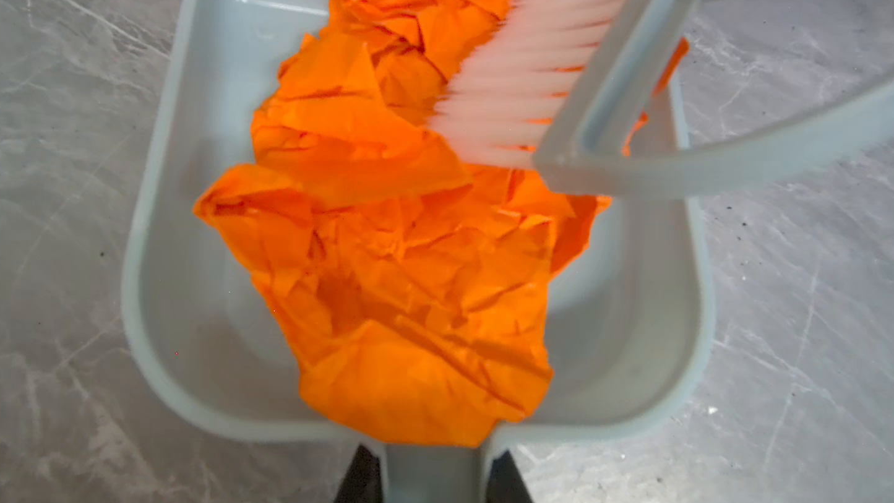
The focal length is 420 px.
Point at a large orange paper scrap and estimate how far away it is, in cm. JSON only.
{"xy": [403, 252], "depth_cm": 8.2}
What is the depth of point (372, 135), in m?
0.089
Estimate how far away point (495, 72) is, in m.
0.102
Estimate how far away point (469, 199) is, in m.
0.086
